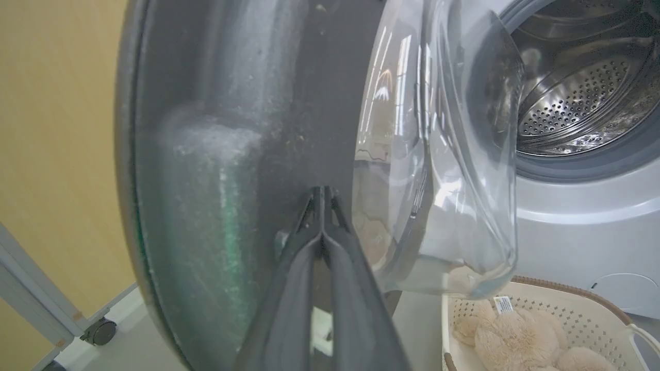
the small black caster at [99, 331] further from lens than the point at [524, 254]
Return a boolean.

true

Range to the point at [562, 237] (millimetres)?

468

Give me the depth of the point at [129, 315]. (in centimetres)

68.1

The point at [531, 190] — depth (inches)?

18.5

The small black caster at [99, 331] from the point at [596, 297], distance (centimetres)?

107.4

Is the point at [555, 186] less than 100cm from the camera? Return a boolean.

true

